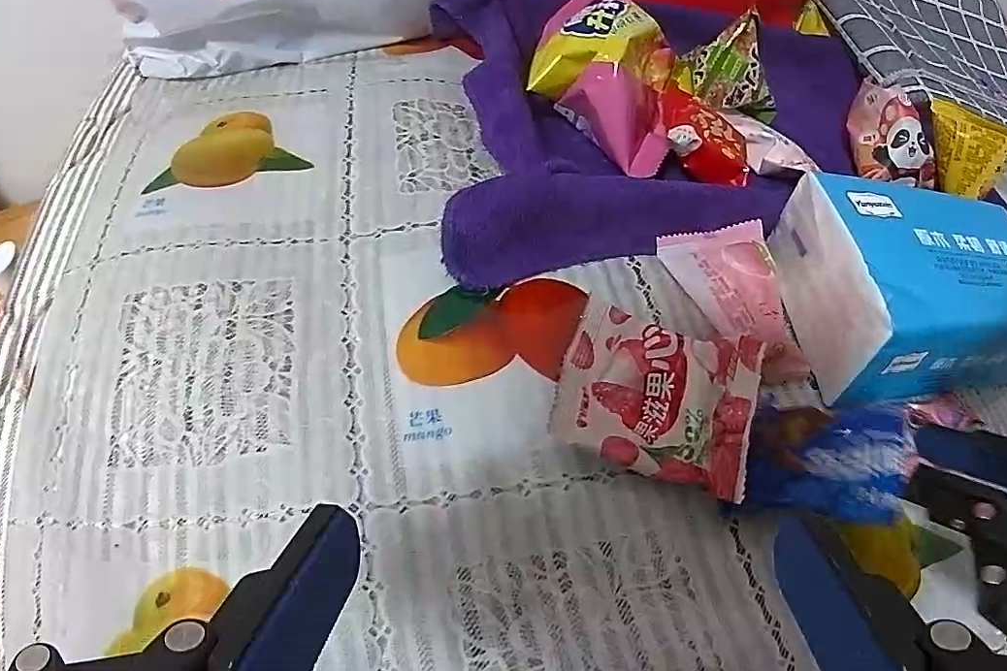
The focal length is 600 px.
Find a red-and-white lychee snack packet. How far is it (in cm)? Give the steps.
Position in the image: (665, 403)
Endpoints: (561, 373), (749, 421)
Size in pixels = √((749 - 561)² + (421 - 373)²) = 194 px
Physical size ≈ 6.8 cm
Distance from the camera = focal length · physical size / size in pixels = 600 · 6.8 / 194 = 21.0 cm
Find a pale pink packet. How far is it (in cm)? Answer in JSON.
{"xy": [725, 271], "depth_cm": 24.0}
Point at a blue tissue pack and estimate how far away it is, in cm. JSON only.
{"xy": [908, 289], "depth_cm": 20.5}
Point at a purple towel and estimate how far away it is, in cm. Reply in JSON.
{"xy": [558, 206], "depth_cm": 23.0}
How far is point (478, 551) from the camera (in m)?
0.18
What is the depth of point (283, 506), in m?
0.17
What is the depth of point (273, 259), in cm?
22.6
